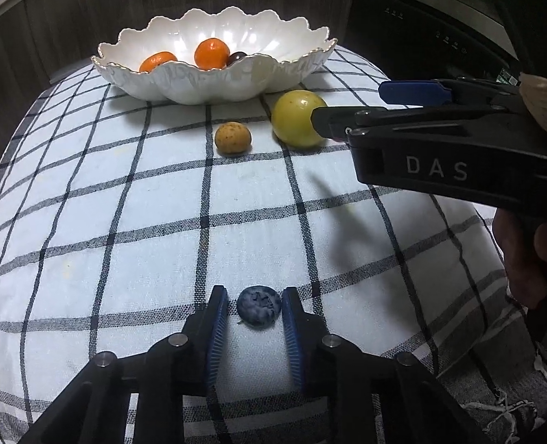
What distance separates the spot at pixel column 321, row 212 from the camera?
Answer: 6 inches
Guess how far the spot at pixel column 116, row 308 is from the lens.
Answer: 4 inches
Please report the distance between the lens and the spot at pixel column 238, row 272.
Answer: 5 inches
